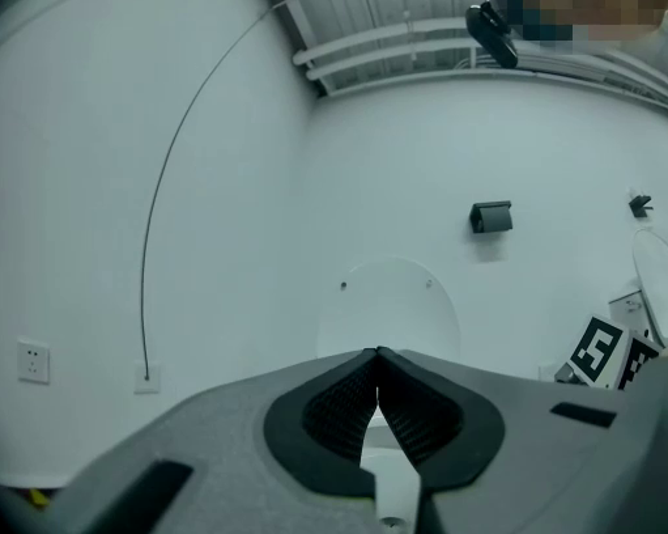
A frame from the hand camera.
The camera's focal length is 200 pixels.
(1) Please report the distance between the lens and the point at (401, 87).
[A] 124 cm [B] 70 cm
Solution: A
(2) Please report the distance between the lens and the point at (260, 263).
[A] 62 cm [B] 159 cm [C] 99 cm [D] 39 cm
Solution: C
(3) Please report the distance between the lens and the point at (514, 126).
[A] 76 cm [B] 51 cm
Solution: A
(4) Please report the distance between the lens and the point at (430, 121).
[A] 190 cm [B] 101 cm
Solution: B
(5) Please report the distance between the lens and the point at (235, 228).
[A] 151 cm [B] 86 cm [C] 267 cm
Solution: B
